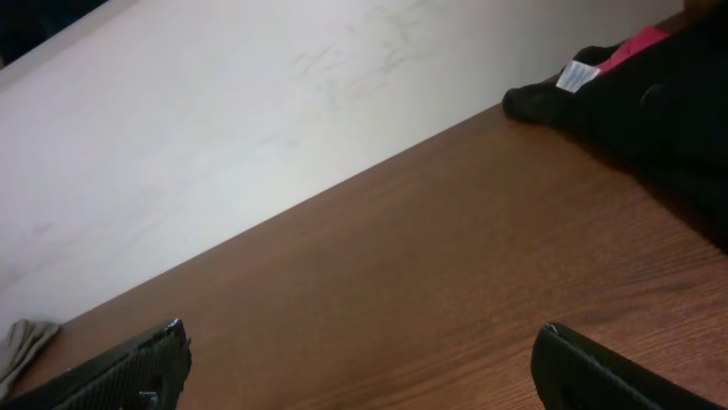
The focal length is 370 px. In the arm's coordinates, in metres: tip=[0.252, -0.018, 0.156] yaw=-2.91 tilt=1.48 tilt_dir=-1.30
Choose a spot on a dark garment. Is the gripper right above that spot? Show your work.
Dark garment: at (645, 113)
Going straight down, the gripper lands: below the image
Error right in the image ≈ 0.226 m
Error up in the image ≈ 0.270 m
Image right, in the arm's axes = (cos(yaw), sin(yaw)) = (cos(-2.91), sin(-2.91)) = (-0.973, -0.230)
Image up, in the arm's axes = (-sin(yaw), cos(yaw)) = (0.230, -0.973)
Move = error right · image right + error up · image up = 0.226 · (-0.973, -0.230) + 0.270 · (0.230, -0.973) = (-0.158, -0.315) m
New position = tip + move = (0.252, -0.018) + (-0.158, -0.315) = (0.094, -0.333) m
Length of the move = √((-0.158)² + (-0.315)²) = 0.352 m
Lined up (within 0.02 m)? 0.352 ≥ 0.02, so no
